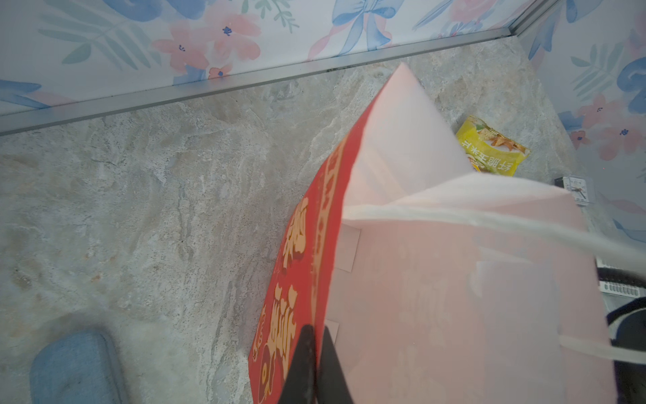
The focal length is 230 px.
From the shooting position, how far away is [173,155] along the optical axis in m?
0.33

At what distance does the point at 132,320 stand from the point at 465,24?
0.82 metres

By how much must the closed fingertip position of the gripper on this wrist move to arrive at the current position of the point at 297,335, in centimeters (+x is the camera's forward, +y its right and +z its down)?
(0.2, -0.8, 0.0)

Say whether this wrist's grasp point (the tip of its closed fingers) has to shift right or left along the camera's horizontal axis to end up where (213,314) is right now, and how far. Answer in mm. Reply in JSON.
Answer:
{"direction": "left", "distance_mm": 138}

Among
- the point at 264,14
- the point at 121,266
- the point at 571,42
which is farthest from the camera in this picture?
the point at 571,42

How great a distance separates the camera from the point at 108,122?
0.32 metres

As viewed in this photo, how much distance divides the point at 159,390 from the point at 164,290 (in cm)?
10.7

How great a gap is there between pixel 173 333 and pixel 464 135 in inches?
21.99

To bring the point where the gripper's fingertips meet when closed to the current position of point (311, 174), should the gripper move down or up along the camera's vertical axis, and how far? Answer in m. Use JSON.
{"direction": "up", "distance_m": 0.099}

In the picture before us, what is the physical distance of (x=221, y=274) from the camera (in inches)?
12.24

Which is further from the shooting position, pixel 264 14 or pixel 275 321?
pixel 264 14

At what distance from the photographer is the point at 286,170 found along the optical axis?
363 millimetres

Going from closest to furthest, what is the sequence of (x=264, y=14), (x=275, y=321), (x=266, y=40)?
(x=275, y=321) → (x=264, y=14) → (x=266, y=40)

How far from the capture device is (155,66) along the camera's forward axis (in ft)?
1.07

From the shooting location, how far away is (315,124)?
1.282 feet

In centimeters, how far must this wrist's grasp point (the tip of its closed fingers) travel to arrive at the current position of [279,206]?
26.6

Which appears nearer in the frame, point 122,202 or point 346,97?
point 122,202

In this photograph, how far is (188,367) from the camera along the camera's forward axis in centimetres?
28.1

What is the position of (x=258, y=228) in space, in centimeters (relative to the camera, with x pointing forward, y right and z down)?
(33.4, -8.8, 3.0)

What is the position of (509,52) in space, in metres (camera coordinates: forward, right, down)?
(0.559, 0.474, -0.357)

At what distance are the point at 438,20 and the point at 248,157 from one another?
49.1 centimetres

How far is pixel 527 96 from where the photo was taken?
0.54 metres

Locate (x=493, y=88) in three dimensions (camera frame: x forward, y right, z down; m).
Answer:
(0.519, 0.403, -0.253)

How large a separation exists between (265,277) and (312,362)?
26.5cm

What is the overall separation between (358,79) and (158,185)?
0.38 m

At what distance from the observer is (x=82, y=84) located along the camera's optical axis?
307 mm

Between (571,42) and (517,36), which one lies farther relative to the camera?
(517,36)
